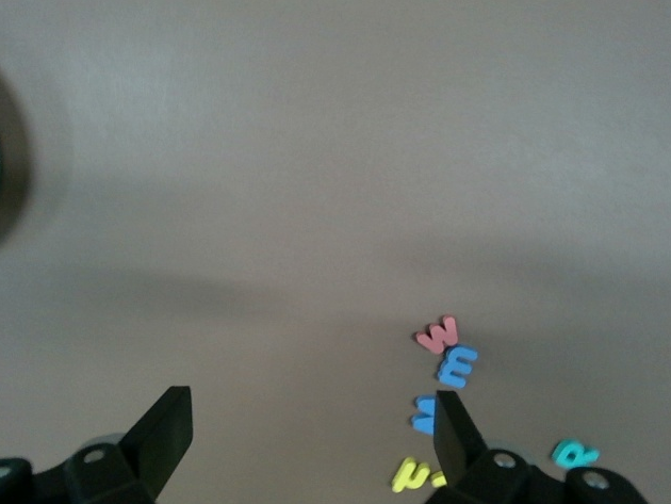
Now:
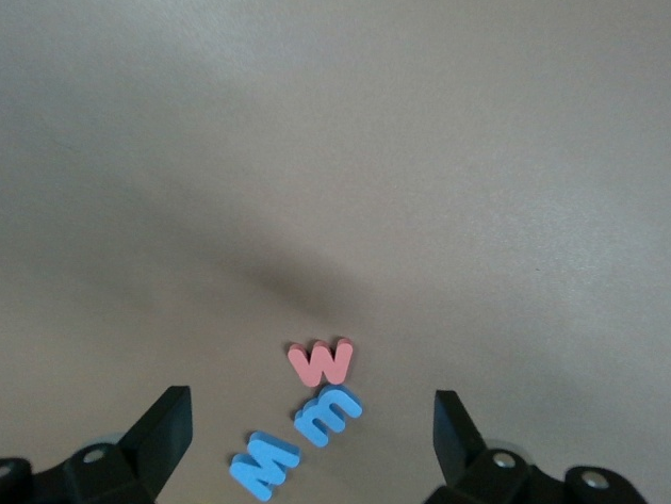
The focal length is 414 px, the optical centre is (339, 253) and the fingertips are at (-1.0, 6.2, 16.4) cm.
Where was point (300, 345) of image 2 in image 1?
[422, 331]
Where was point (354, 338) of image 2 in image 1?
[451, 312]
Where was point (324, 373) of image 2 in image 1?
[444, 341]
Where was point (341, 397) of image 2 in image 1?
[461, 351]
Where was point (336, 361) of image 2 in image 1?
[447, 331]
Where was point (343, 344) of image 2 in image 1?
[447, 319]
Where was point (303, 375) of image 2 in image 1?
[432, 349]
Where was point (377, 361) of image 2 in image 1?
[472, 319]
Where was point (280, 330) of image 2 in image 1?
[403, 327]
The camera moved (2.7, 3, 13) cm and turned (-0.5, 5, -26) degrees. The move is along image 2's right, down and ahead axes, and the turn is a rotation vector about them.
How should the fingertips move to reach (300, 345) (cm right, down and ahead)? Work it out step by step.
Same point in image 1: (422, 331)
Lens distortion: small
Corrected for the turn = (422, 331) rotated by (0.5, -5, 26) degrees = (345, 347)
Shift in x = 345 - 300 = 45 px
Pixels from centre = 345 - 339 = 6 px
Depth = (focal length · move right - pixels from centre · move ahead) / shift = (414 · 2.7 - 6 · 13) / 45 = (1117.8 - 78) / 45 = 1039.8 / 45 = 23.1 cm
Right of the camera = (x - centre x) · depth / focal length = (300 - 339) · 23.1 / 414 = -2.2 cm
Down from the camera = (y - centre y) · depth / focal length = (345 - 253) · 23.1 / 414 = 5.1 cm
Offset = (right, down, depth) - fingertips = (-2.2, 5.1, 23.1) - (-1.0, 6.2, 16.4) = (-1.2, -1.1, 6.7) cm
Would closing now pinch that exact spot? no
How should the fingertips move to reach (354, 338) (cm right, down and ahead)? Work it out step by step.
Same point in image 1: (451, 312)
Lens distortion: small
Corrected for the turn = (451, 312) rotated by (0.5, -5, 26) degrees = (379, 342)
Shift in x = 379 - 354 = 25 px
Pixels from centre = 379 - 339 = 40 px
Depth = (focal length · move right - pixels from centre · move ahead) / shift = (414 · 2.7 - 40 · 13) / 25 = (1117.8 - 520) / 25 = 597.8 / 25 = 23.9 cm
Right of the camera = (x - centre x) · depth / focal length = (354 - 339) · 23.9 / 414 = 0.9 cm
Down from the camera = (y - centre y) · depth / focal length = (338 - 253) · 23.9 / 414 = 4.9 cm
Offset = (right, down, depth) - fingertips = (0.9, 4.9, 23.9) - (-1.0, 6.2, 16.4) = (1.9, -1.3, 7.5) cm
Would closing now pinch that exact spot? no
